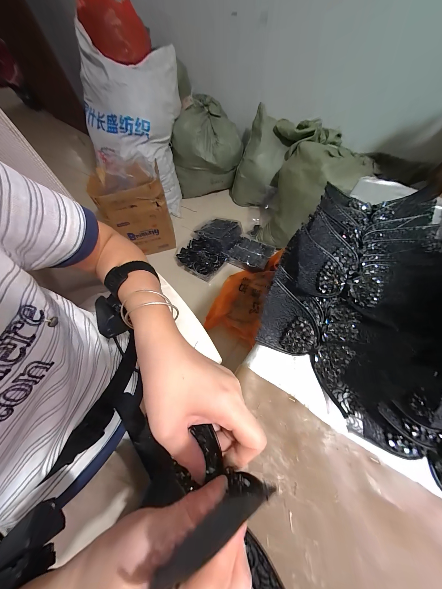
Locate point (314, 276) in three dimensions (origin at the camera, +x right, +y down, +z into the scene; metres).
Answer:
(0.148, -0.029, 0.313)

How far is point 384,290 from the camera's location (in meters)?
0.294

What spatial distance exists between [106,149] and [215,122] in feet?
2.213

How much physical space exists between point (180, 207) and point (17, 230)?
144.3cm

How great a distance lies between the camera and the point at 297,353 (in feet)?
0.972

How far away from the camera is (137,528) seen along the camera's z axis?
12.6cm

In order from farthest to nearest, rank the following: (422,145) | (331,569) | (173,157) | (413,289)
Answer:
(173,157) → (422,145) → (413,289) → (331,569)

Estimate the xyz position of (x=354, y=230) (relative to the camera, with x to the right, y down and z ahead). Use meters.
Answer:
(0.245, -0.118, 0.361)

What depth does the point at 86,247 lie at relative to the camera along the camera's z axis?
24.7cm

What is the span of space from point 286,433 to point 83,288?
0.573 m

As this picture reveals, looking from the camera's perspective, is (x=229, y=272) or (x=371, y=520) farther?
(x=229, y=272)

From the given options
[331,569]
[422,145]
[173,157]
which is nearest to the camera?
[331,569]

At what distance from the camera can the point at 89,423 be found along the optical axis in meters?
0.272

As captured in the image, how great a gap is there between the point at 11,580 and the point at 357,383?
38.0cm

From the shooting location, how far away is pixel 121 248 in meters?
0.290

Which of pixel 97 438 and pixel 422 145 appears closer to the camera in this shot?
pixel 97 438

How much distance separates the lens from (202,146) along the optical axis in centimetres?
124.5

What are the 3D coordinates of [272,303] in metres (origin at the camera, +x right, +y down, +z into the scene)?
(0.081, 0.013, 0.305)

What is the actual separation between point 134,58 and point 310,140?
36.86 inches

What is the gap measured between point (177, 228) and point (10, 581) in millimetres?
1412

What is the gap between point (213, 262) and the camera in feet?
3.730

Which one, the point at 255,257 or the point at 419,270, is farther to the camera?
the point at 255,257

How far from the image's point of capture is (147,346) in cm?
17.7
